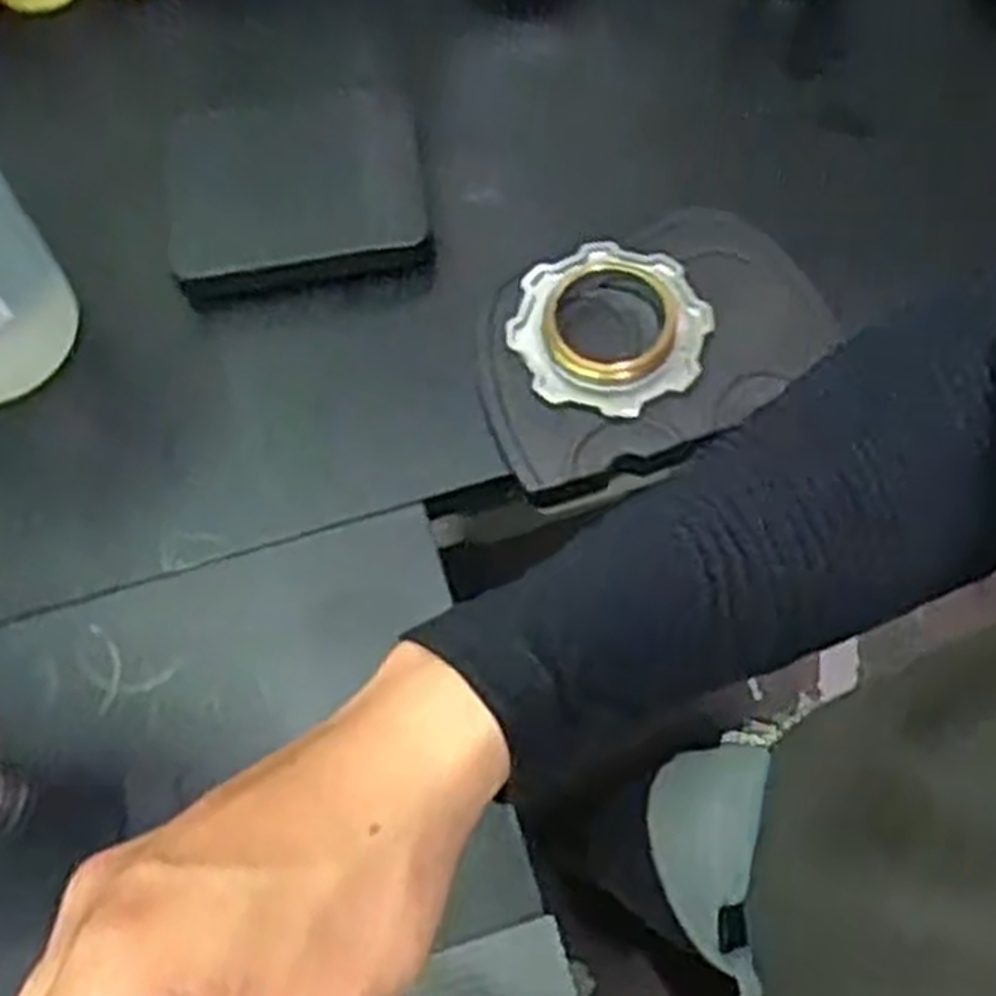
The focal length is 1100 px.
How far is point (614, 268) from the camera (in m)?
0.63
